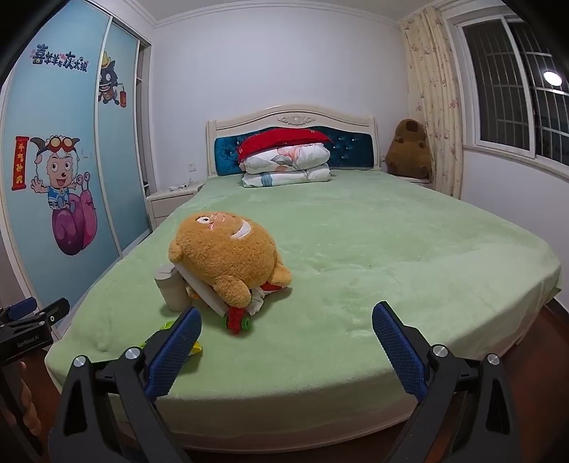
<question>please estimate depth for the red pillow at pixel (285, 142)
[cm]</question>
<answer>148</answer>
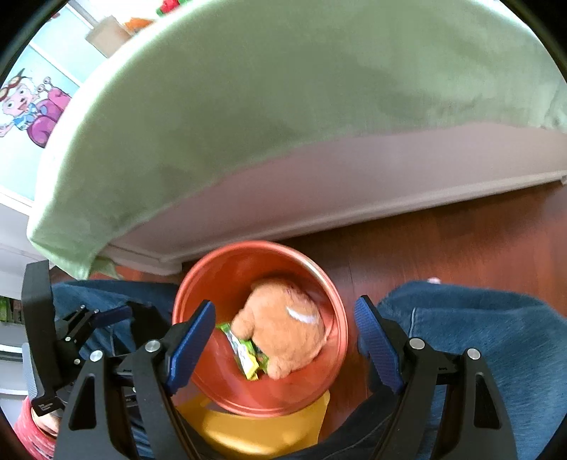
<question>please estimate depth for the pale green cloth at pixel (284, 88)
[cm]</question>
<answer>12</answer>
